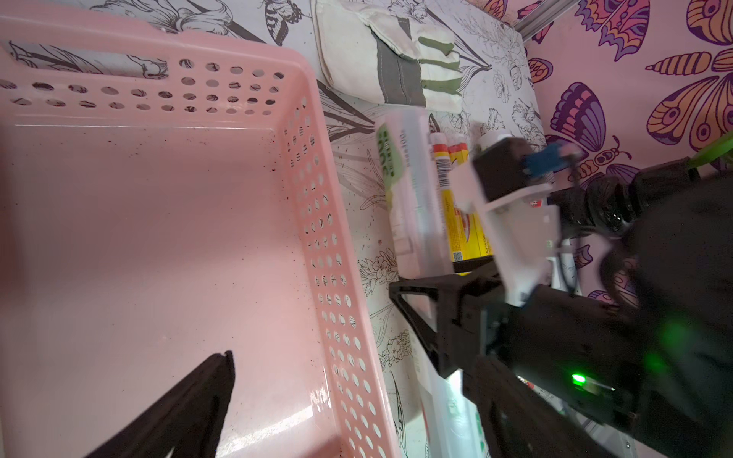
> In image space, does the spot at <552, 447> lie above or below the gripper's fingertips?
Below.
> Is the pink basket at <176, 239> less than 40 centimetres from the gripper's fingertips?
Yes.
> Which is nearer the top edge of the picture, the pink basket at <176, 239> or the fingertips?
The pink basket at <176, 239>.
